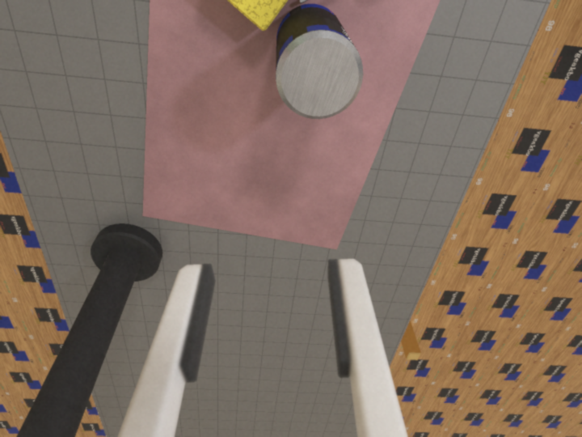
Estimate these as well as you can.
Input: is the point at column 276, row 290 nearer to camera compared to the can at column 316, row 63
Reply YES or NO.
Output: NO
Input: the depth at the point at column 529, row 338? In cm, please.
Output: Its depth is about 223.3 cm.
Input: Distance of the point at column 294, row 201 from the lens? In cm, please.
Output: I'd say 51.1 cm.
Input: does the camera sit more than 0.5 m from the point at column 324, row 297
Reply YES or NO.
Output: YES
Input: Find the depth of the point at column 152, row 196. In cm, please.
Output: I'd say 50.0 cm.
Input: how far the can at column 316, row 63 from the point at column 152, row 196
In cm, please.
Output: It comes to 29.7 cm.
